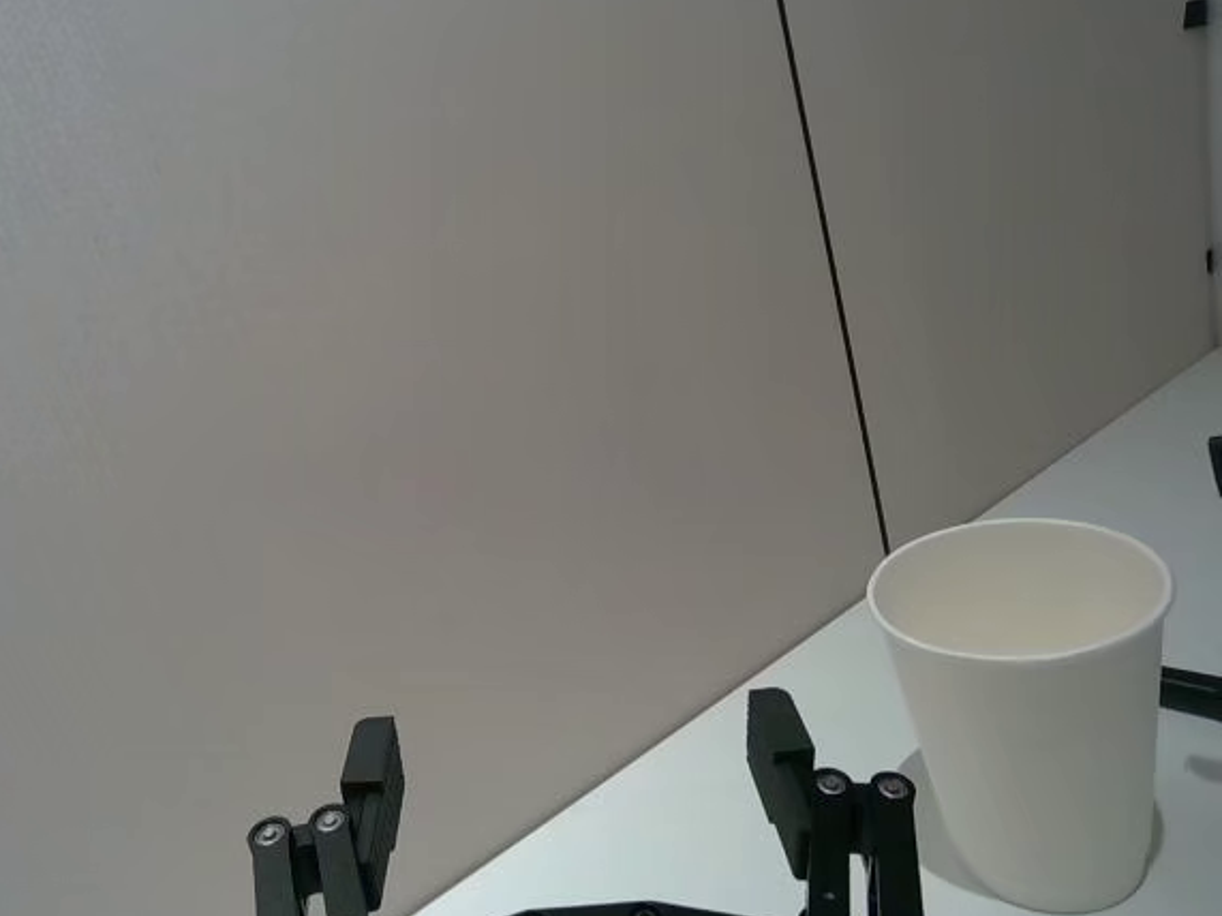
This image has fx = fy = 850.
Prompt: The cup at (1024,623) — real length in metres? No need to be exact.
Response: 0.13

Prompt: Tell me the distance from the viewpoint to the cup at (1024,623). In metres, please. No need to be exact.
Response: 0.31

